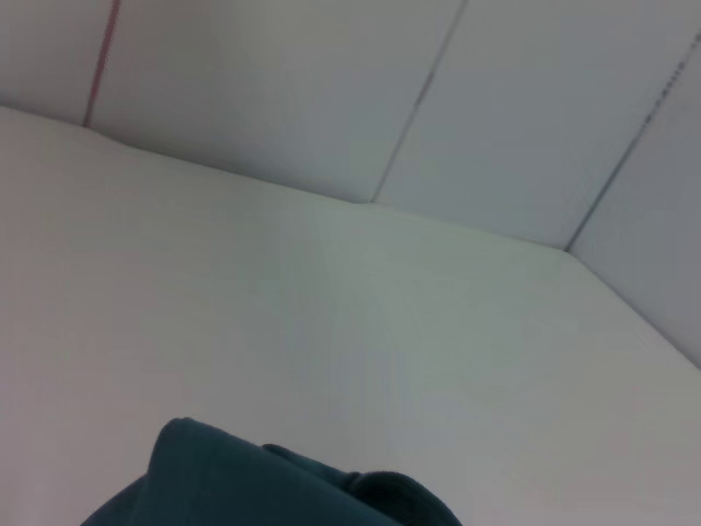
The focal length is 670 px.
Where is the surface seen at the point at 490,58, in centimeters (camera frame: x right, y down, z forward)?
(20.0, -28.4, 91.4)

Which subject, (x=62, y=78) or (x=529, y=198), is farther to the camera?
(x=529, y=198)

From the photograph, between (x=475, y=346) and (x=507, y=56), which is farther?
(x=507, y=56)

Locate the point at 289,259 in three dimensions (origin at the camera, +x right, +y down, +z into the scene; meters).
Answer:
(-0.058, -0.009, 0.722)

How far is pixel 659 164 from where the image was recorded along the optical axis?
40.50 inches

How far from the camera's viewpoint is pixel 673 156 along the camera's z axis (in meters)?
1.012

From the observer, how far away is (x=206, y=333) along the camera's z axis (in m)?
0.547

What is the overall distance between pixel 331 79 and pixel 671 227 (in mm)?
548

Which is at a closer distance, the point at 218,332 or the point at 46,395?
the point at 46,395

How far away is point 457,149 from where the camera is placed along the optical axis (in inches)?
38.41

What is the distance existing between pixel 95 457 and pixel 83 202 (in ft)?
1.085

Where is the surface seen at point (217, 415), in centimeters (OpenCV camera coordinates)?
(-8.8, 10.4, 46.9)

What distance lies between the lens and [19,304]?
49.3 cm

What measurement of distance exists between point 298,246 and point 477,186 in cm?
38.0

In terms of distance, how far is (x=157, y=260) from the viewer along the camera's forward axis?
0.616 m

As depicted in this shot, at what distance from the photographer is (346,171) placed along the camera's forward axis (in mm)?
939

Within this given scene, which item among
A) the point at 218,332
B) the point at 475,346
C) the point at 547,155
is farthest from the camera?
the point at 547,155

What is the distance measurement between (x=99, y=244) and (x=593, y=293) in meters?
0.729

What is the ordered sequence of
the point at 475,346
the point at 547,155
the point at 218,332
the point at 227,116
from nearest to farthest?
the point at 218,332 → the point at 475,346 → the point at 227,116 → the point at 547,155

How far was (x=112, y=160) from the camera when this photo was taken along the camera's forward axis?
76.8cm

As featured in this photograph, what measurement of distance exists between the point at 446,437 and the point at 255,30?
531 mm

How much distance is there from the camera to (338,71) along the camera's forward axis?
0.861 m

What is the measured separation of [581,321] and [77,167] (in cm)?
65.0
